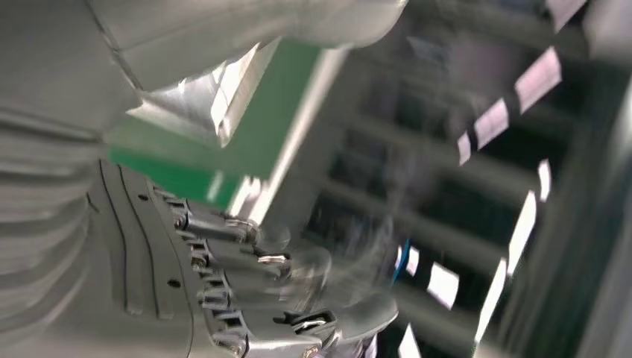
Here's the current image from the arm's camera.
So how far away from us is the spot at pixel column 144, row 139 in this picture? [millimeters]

The camera is 416 mm from the spot at pixel column 144, row 139.

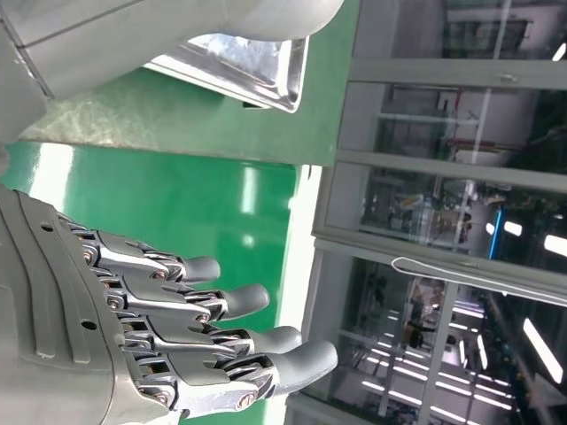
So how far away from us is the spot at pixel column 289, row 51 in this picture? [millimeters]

The camera is 371 mm from the spot at pixel column 289, row 51.

